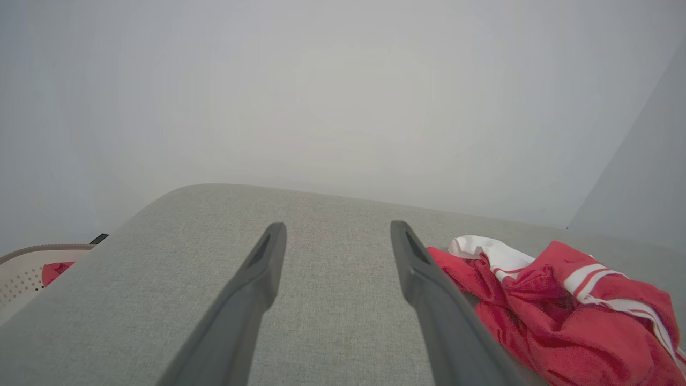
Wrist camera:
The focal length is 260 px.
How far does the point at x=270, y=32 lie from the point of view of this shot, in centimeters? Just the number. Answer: 47.8
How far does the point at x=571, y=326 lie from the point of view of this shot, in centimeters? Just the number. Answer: 18.4
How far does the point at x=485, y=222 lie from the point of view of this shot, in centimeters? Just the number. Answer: 40.5
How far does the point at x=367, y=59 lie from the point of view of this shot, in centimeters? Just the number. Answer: 51.0
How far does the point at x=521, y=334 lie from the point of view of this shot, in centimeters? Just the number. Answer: 21.5
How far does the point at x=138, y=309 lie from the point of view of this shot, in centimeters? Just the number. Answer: 24.1
